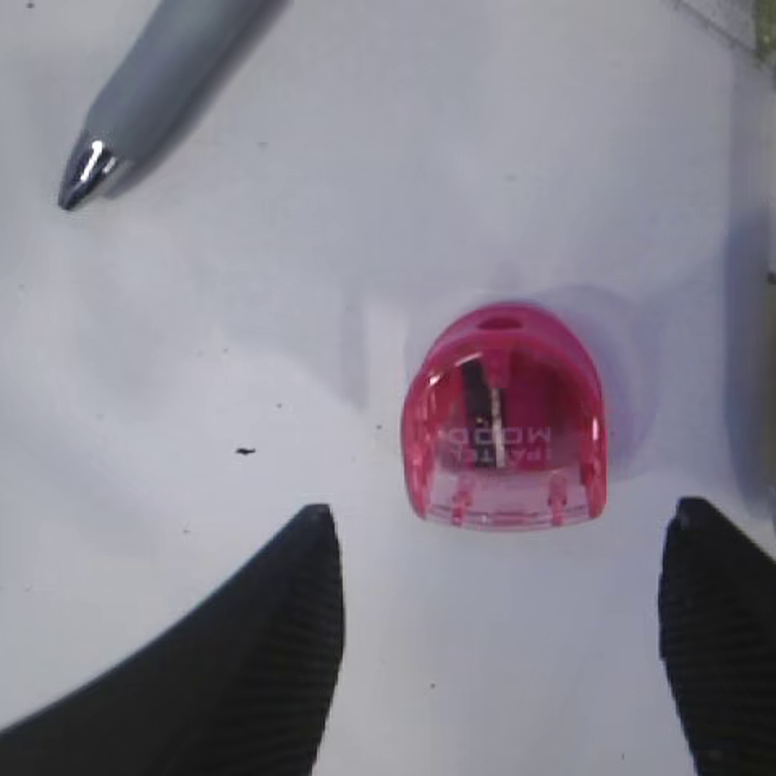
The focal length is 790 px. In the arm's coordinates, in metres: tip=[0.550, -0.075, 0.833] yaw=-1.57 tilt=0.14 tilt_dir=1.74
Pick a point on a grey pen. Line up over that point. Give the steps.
Grey pen: at (189, 36)
Going straight down, the gripper lands at: (509, 449)
Gap right in the image ≈ -0.054 m
Gap up in the image ≈ 0.065 m
Image right, in the arm's axes = (cos(yaw), sin(yaw)) = (cos(-1.57), sin(-1.57)) = (0.001, -1.000)
Image up, in the arm's axes = (-sin(yaw), cos(yaw)) = (1.000, 0.001)
Move = gap right · image right + gap up · image up = -0.054 · (0.001, -1.000) + 0.065 · (1.000, 0.001) = (0.065, 0.054) m
New position = tip + move = (0.550, -0.075) + (0.065, 0.054) = (0.615, -0.021) m
Distance to move = √(0.065² + 0.054²) = 0.085 m
Lined up before moving (within 0.02 m)? 0.085 ≥ 0.02, so no
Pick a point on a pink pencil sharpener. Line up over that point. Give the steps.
Pink pencil sharpener: at (503, 424)
Going straight down, the gripper lands at: (509, 449)
Gap right in the image ≈ -0.001 m
Gap up in the image ≈ 0.004 m
Image right, in the arm's axes = (cos(yaw), sin(yaw)) = (cos(-1.57), sin(-1.57)) = (0.001, -1.000)
Image up, in the arm's axes = (-sin(yaw), cos(yaw)) = (1.000, 0.001)
Move = gap right · image right + gap up · image up = -0.001 · (0.001, -1.000) + 0.004 · (1.000, 0.001) = (0.004, 0.001) m
New position = tip + move = (0.550, -0.075) + (0.004, 0.001) = (0.554, -0.074) m
Distance to move = √(0.004² + 0.001²) = 0.004 m
Lined up before moving (within 0.02 m)? 0.004 < 0.02, so yes
